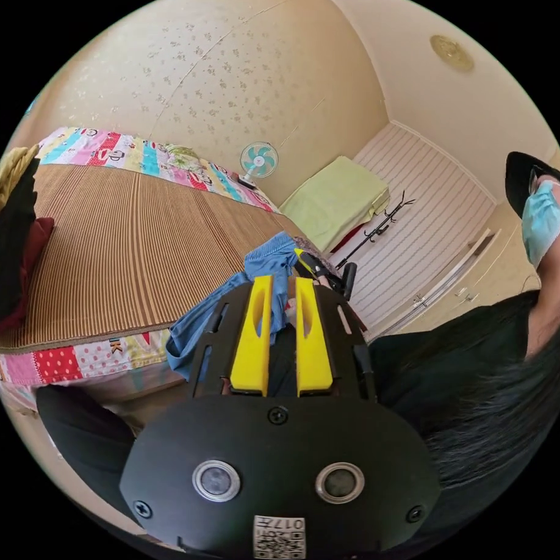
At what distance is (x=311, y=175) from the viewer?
199.2cm

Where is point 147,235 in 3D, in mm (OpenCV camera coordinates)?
(-363, -122, 381)

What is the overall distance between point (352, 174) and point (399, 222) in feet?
2.819

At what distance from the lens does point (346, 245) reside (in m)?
2.178

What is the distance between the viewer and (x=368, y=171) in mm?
1683

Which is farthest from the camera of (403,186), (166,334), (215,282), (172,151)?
(403,186)

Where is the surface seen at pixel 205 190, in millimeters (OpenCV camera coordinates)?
(-402, -483, 810)

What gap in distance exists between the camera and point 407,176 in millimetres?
1680

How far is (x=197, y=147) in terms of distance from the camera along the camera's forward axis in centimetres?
104.4

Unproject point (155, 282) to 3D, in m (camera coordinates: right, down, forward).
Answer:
(-0.276, 0.004, 0.324)

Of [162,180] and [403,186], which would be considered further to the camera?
[403,186]

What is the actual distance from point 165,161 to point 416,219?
2.627 meters

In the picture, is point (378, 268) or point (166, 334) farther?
point (378, 268)

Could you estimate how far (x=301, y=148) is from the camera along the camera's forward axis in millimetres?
1559

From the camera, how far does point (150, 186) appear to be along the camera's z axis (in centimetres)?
51.0

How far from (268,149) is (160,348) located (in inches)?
59.04

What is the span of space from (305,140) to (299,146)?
0.332ft

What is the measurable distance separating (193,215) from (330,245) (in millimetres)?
1706

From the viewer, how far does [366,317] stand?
219.0 cm

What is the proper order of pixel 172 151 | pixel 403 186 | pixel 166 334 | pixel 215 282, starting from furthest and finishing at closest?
pixel 403 186, pixel 172 151, pixel 215 282, pixel 166 334

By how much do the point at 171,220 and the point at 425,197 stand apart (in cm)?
266.4

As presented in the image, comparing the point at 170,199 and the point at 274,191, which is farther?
the point at 274,191

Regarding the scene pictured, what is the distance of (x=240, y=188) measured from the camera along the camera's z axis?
3.937 ft
